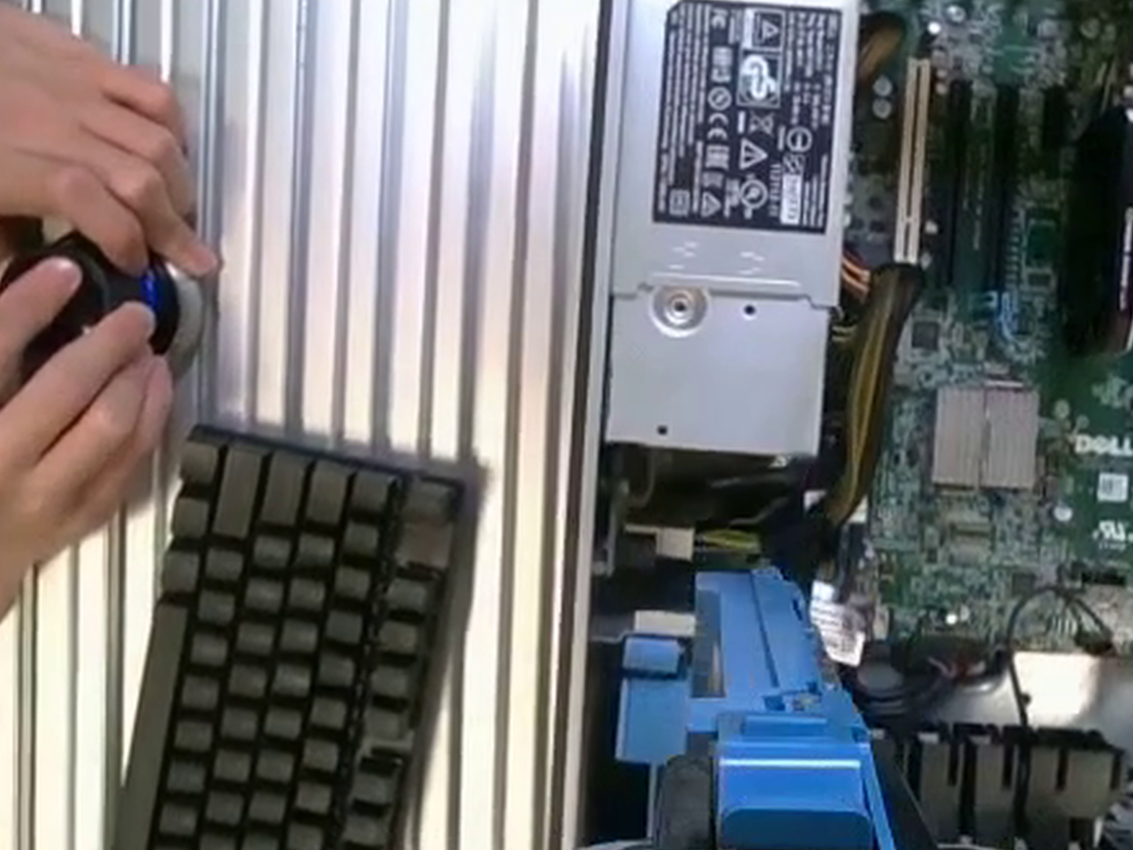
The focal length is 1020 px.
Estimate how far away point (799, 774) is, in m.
0.123
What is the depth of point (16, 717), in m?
0.473
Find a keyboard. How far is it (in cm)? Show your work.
Position in the image: (274, 753)
Edge pixels: (136, 739), (404, 793)
Apparent size = sqrt((404 - 136)**2 + (793 - 739)**2) = 273 px
Actual size ~ 11.8 cm
Depth = focal length * actual size / apparent size = 1020 * 11.8 / 273 = 44.1 cm
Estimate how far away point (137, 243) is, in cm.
41.7
